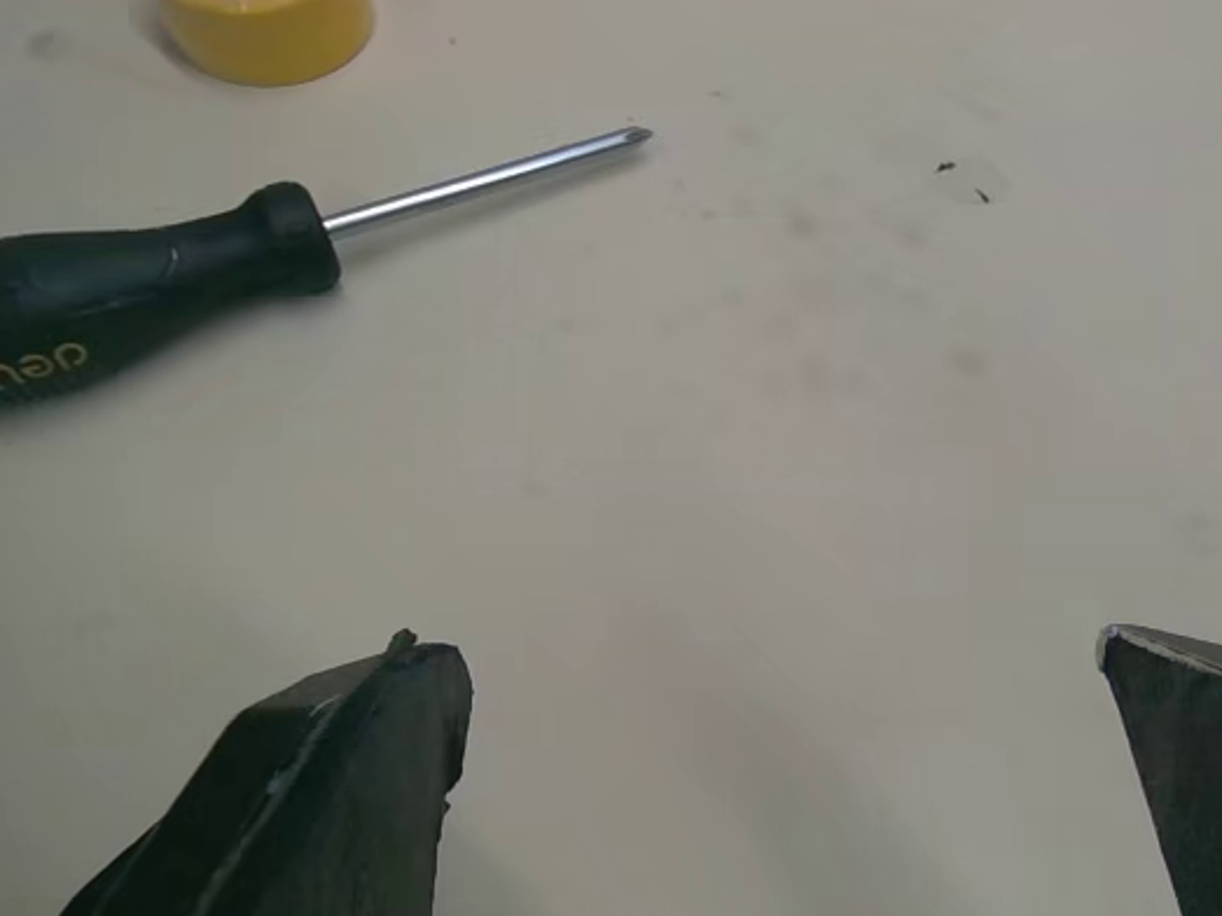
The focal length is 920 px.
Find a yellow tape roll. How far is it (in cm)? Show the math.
Position in the image: (241, 40)
Opposite edges: (178, 43), (365, 43)
Size in pixels = 365 - 178 = 187 px
True size: about 3.6 cm
Distance from the camera = focal length * true size / size in pixels = 920 * 3.6 / 187 = 17.7 cm
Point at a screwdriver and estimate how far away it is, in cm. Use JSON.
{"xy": [75, 304], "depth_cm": 14.9}
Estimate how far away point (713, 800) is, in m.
0.132
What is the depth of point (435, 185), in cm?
17.2
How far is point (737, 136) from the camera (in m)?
0.186
